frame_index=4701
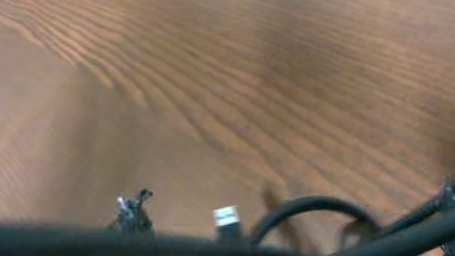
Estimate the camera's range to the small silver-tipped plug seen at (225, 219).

Around 28.4 cm.

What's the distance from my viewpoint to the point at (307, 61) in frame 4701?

Around 30.5 cm.

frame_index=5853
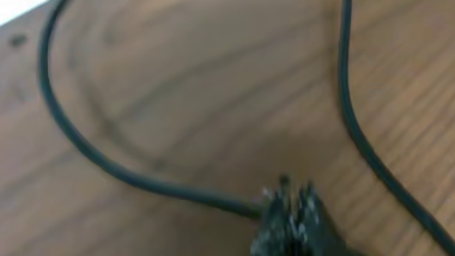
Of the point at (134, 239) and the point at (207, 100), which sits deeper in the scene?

The point at (207, 100).

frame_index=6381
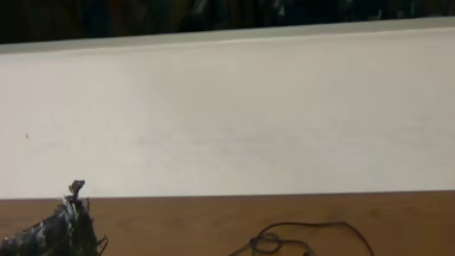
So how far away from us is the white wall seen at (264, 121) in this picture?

Around 85.6 cm.

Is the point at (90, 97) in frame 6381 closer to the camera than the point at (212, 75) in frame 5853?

No.

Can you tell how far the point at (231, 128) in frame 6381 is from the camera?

Around 87.8 cm.

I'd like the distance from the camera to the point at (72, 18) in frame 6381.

Around 93.8 cm.

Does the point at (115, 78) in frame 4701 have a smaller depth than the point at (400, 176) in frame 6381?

Yes.

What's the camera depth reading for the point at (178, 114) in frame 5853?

Around 18.5 cm.

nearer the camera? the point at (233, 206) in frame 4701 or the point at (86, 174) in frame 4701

The point at (233, 206) in frame 4701.

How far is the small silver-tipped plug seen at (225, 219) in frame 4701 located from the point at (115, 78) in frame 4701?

Around 20.5 cm.

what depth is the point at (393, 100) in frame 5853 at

Around 16.8 cm.

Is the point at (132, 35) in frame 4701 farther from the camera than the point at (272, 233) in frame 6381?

No.

